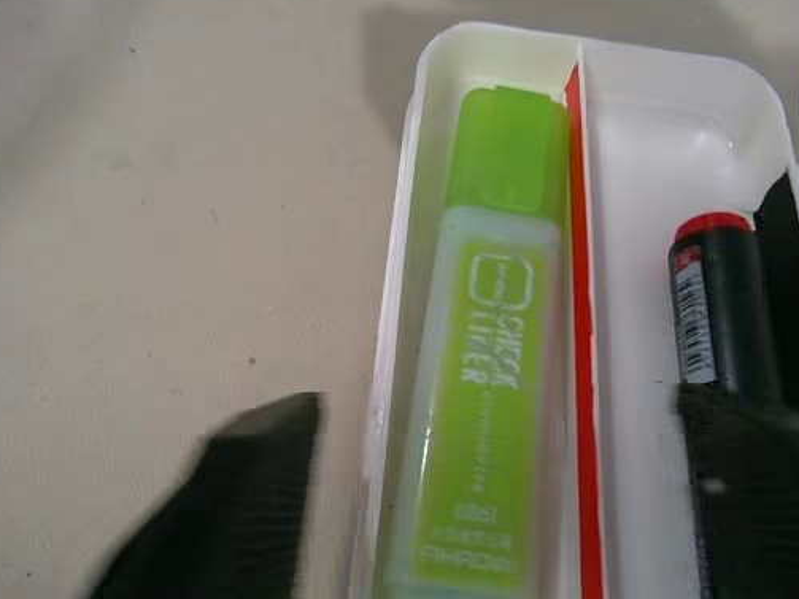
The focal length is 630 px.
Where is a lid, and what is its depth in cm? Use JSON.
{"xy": [510, 158], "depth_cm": 13.2}
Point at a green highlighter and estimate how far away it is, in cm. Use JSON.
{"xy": [461, 575], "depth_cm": 10.1}
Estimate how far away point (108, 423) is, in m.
0.124
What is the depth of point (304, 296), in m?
0.140
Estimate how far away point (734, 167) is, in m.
0.155
